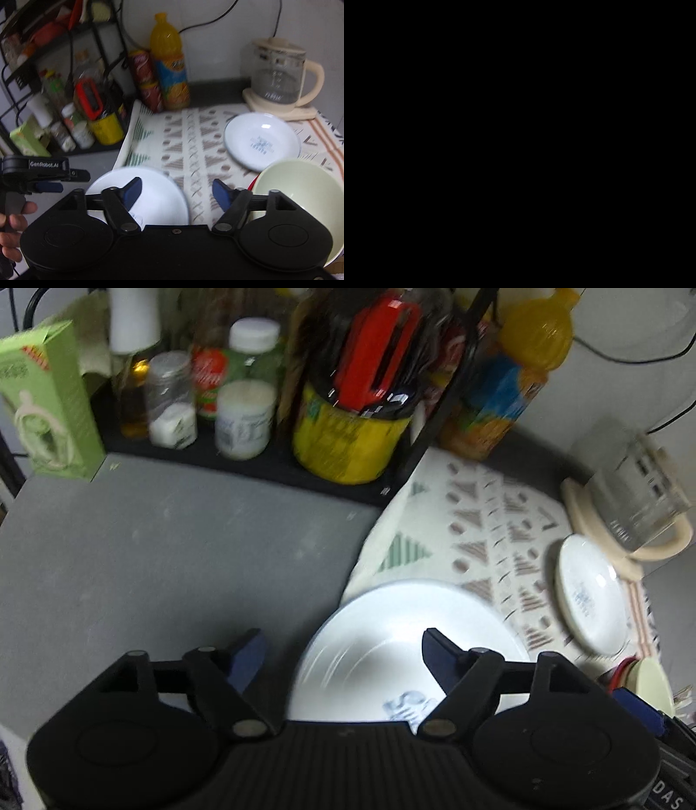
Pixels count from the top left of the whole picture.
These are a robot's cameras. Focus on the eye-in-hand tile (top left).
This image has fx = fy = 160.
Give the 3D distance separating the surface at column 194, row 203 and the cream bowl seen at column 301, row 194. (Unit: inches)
7

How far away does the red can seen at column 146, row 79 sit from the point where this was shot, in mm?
419

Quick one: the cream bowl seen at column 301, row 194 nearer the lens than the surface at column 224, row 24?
Yes.

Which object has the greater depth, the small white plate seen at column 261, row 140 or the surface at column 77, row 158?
surface at column 77, row 158

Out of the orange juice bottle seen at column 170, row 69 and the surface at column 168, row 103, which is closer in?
orange juice bottle seen at column 170, row 69

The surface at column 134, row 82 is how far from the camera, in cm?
47

